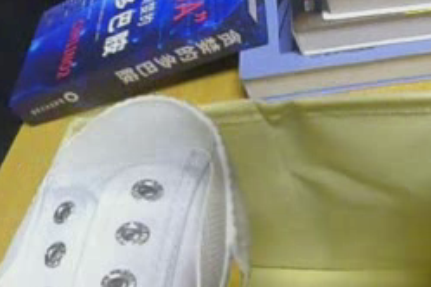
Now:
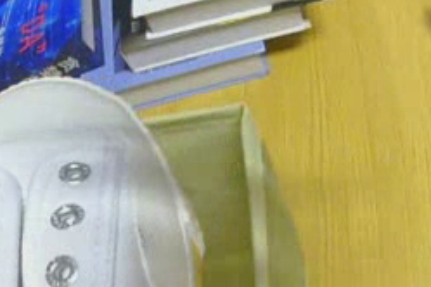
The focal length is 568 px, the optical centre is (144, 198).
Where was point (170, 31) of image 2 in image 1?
[350, 14]
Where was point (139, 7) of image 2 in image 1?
out of view
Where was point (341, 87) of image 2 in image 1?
out of view
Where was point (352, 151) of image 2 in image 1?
out of view
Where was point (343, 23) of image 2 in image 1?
out of view
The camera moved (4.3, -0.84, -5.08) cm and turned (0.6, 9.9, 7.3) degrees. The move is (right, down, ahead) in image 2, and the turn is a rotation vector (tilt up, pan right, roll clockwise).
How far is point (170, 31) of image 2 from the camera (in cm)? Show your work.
Same point in image 1: (350, 14)
Lens distortion: too large to triangulate
Estimated depth ≈ 44.0 cm
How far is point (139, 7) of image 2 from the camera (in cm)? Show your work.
Same point in image 1: out of view, so can't triangulate
Estimated depth ≈ 43.0 cm
